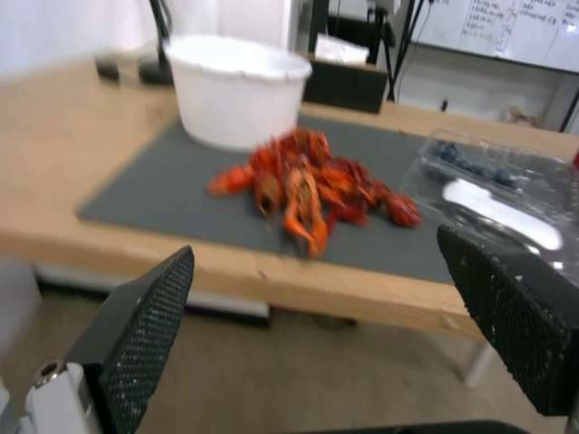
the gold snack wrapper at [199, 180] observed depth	Not in this picture.
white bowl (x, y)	[239, 88]
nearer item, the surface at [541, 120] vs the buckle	Can't see any buckle.
